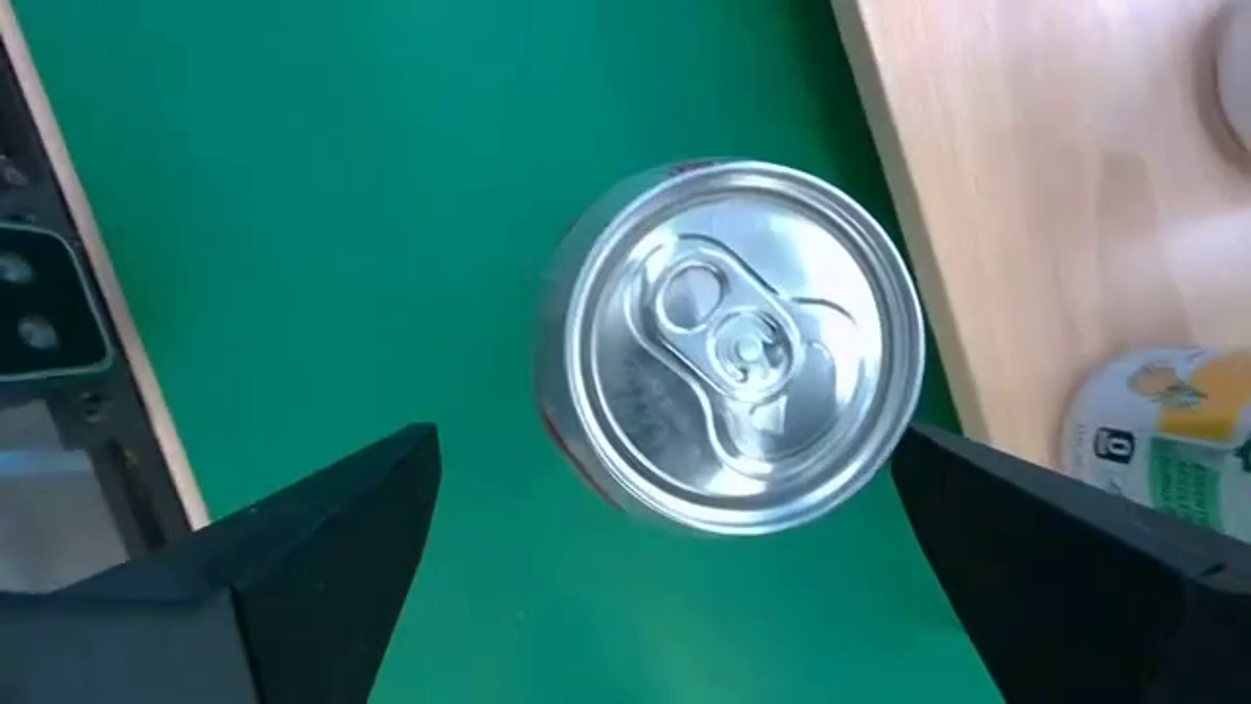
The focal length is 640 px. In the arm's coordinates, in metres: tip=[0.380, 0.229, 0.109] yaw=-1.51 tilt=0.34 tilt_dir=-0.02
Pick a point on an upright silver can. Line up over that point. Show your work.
Upright silver can: at (730, 347)
Spot straight below the gripper: (680, 454)
Error right in the image ~ 0.009 m
Error up in the image ~ 0.019 m
Image right, in the arm's axes = (cos(yaw), sin(yaw)) = (cos(-1.51), sin(-1.51)) = (0.061, -0.998)
Image up, in the arm's axes = (-sin(yaw), cos(yaw)) = (0.998, 0.061)
Move = error right * image right + error up * image up = 0.009 * (0.061, -0.998) + 0.019 * (0.998, 0.061) = (0.020, -0.008) m
New position = tip + move = (0.380, 0.229) + (0.020, -0.008) = (0.400, 0.221) m
Distance to move = sqrt(0.020**2 + (-0.008)**2) = 0.022 m
Lined up to begin with (within 0.02 m)? 0.022 >= 0.02, so no
